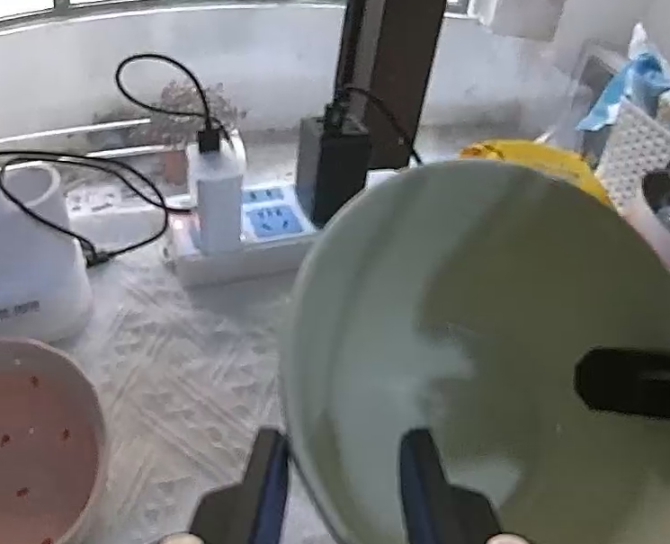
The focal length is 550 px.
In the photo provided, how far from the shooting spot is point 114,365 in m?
0.300

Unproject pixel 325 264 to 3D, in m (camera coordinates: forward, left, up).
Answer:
(0.135, 0.002, 0.002)

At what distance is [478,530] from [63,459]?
0.749 ft

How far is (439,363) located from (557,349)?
3.9cm

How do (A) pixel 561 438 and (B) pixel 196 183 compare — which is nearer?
(A) pixel 561 438

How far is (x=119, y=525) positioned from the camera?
0.230m

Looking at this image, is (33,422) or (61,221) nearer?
(33,422)

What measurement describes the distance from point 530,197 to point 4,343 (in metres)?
0.236

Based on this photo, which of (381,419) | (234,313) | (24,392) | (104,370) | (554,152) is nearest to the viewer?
(381,419)

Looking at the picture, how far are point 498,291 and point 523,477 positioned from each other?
0.060 meters

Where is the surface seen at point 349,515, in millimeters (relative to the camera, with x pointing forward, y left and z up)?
(120, -3, -57)

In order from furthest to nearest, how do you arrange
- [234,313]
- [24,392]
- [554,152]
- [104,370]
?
[554,152] → [234,313] → [104,370] → [24,392]

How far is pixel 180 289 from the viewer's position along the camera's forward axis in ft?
1.157

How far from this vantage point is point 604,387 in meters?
0.142

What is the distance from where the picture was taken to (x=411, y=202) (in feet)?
0.498

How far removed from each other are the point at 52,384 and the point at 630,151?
19.04 inches

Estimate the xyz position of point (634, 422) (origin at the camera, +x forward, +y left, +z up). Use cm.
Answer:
(14.1, -8.8, -4.3)

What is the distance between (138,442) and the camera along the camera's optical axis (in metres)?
0.266

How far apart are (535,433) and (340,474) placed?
2.83 inches

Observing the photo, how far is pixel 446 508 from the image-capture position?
0.087 m

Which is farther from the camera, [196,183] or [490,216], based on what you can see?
[196,183]

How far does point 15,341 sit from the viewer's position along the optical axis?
0.232 m

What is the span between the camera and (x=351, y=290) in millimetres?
149
